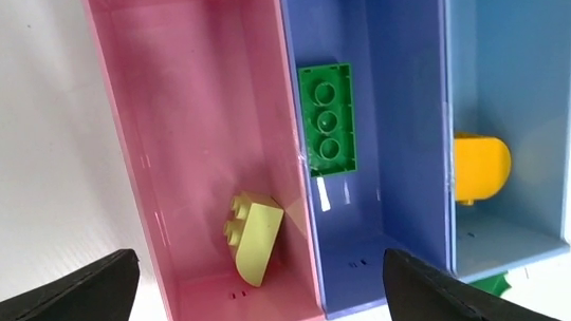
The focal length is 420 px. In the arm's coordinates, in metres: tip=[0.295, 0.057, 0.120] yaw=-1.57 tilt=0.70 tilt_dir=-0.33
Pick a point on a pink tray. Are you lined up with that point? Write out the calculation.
Pink tray: at (176, 113)
Going straight down, the gripper lands at: (219, 201)
Offset right in the picture ≈ -0.022 m
Offset up in the picture ≈ 0.052 m
Picture right, in the arm's axes = (cos(yaw), sin(yaw)) = (cos(-1.57), sin(-1.57)) = (0.001, -1.000)
Picture up, in the arm's axes = (-sin(yaw), cos(yaw)) = (1.000, 0.001)
Move = offset right × picture right + offset up × picture up = -0.022 × (0.001, -1.000) + 0.052 × (1.000, 0.001) = (0.052, 0.022) m
Target = tip + move = (0.295, 0.057) + (0.052, 0.022) = (0.347, 0.079) m
Length of the move = √(0.052² + 0.022²) = 0.056 m
Lined up (within 0.02 m)? 0.056 ≥ 0.02, so no
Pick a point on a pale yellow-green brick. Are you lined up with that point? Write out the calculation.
Pale yellow-green brick: at (254, 233)
Going straight down, the gripper lands at: (219, 201)
Offset right in the picture ≈ 0.015 m
Offset up in the picture ≈ -0.013 m
Picture right, in the arm's axes = (cos(yaw), sin(yaw)) = (cos(-1.57), sin(-1.57)) = (0.001, -1.000)
Picture up, in the arm's axes = (-sin(yaw), cos(yaw)) = (1.000, 0.001)
Move = offset right × picture right + offset up × picture up = 0.015 × (0.001, -1.000) + (-0.013) × (1.000, 0.001) = (-0.013, -0.015) m
Target = tip + move = (0.295, 0.057) + (-0.013, -0.015) = (0.282, 0.042) m
Length of the move = √((-0.013)² + (-0.015)²) = 0.01985 m
Lined up (within 0.02 m)? 0.01985 < 0.02, so yes
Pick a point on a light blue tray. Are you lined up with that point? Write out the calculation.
Light blue tray: at (514, 60)
Going straight down, the gripper lands at: (219, 201)
Offset right in the picture ≈ 0.169 m
Offset up in the picture ≈ 0.080 m
Picture right, in the arm's axes = (cos(yaw), sin(yaw)) = (cos(-1.57), sin(-1.57)) = (0.001, -1.000)
Picture up, in the arm's axes = (-sin(yaw), cos(yaw)) = (1.000, 0.001)
Move = offset right × picture right + offset up × picture up = 0.169 × (0.001, -1.000) + 0.080 × (1.000, 0.001) = (0.080, -0.169) m
Target = tip + move = (0.295, 0.057) + (0.080, -0.169) = (0.375, -0.112) m
Length of the move = √(0.080² + (-0.169)²) = 0.187 m
Lined up (within 0.02 m)? 0.187 ≥ 0.02, so no
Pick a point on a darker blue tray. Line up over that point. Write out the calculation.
Darker blue tray: at (398, 113)
Going straight down, the gripper lands at: (219, 201)
Offset right in the picture ≈ 0.099 m
Offset up in the picture ≈ 0.051 m
Picture right, in the arm's axes = (cos(yaw), sin(yaw)) = (cos(-1.57), sin(-1.57)) = (0.001, -1.000)
Picture up, in the arm's axes = (-sin(yaw), cos(yaw)) = (1.000, 0.001)
Move = offset right × picture right + offset up × picture up = 0.099 × (0.001, -1.000) + 0.051 × (1.000, 0.001) = (0.051, -0.099) m
Target = tip + move = (0.295, 0.057) + (0.051, -0.099) = (0.346, -0.042) m
Length of the move = √(0.051² + (-0.099)²) = 0.111 m
Lined up already (within 0.02 m)? 0.111 ≥ 0.02, so no
